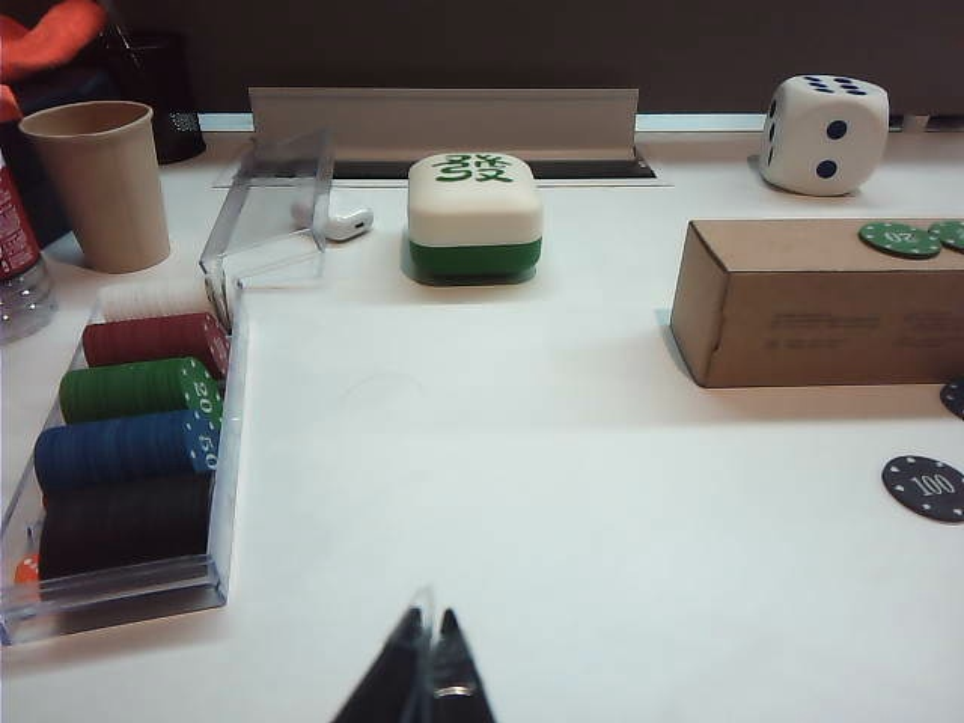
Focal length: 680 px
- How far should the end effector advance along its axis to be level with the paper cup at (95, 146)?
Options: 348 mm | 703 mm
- 348 mm
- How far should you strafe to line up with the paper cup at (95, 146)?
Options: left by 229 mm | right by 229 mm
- left by 229 mm
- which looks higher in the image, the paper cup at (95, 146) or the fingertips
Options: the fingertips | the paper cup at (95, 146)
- the paper cup at (95, 146)
